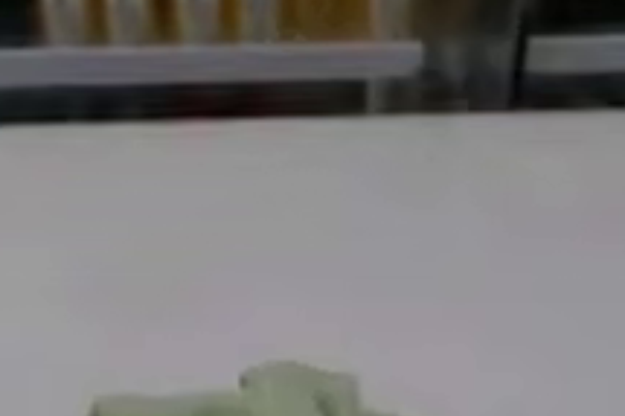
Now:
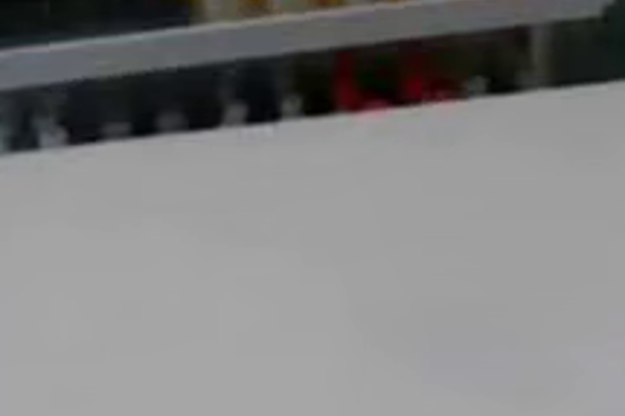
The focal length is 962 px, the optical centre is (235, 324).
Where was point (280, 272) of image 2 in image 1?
[22, 242]
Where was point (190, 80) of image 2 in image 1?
[39, 103]
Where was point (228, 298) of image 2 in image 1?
out of view
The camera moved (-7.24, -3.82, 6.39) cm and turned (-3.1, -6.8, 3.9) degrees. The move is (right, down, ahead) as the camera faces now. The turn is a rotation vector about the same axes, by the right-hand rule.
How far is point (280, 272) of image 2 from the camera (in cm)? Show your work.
Same point in image 1: (22, 242)
Lens distortion: small
Without the rotation = (22, 242) rotated by (3.1, 6.8, -3.9) degrees = (132, 202)
Shift in x = 132 - 280 = -148 px
Pixels from centre = 132 - 235 = -103 px
Depth = (focal length * move right - pixels from centre * move ahead) / shift = (962 * (-7.24) - (-103) * 6.39) / (-148) = (-6964.88 - (-658.17)) / (-148) = -6306.71 / (-148) = 42.6 cm
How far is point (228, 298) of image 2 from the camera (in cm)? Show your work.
Same point in image 1: out of view, so can't triangulate
Depth ≈ 41.3 cm
